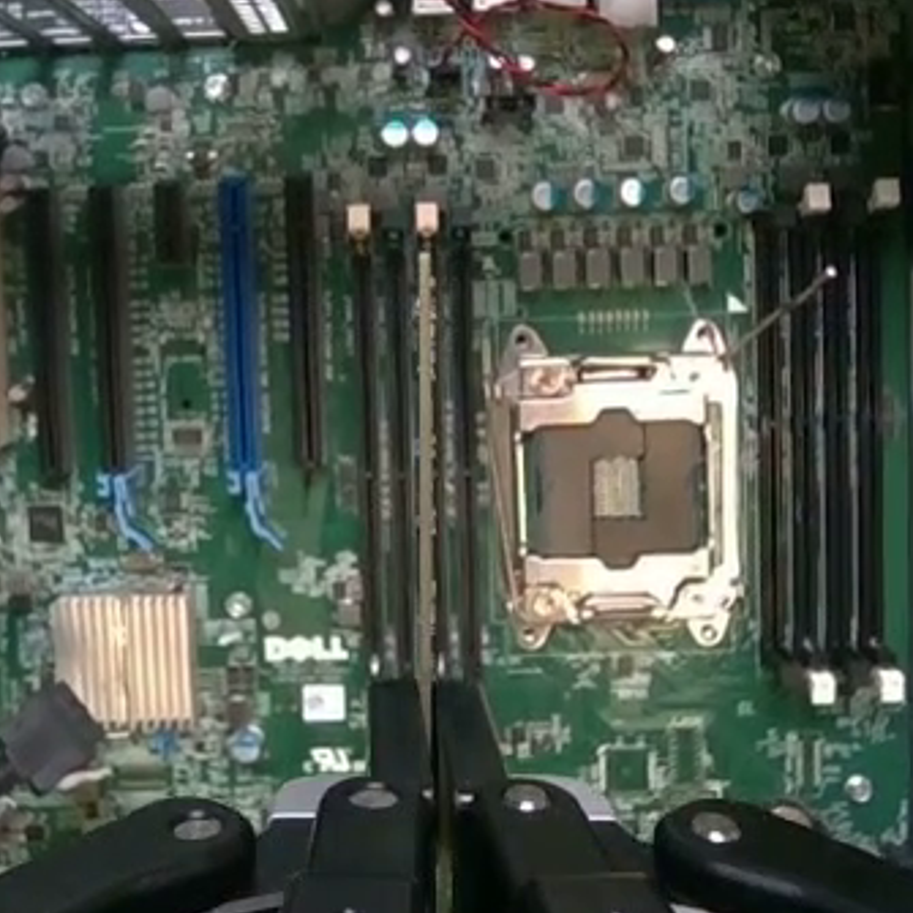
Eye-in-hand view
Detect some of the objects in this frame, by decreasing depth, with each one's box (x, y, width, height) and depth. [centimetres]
silver CPU socket: [491, 322, 250, 324]; 33.6 cm
black cable connector: [0, 681, 104, 112]; 29.1 cm

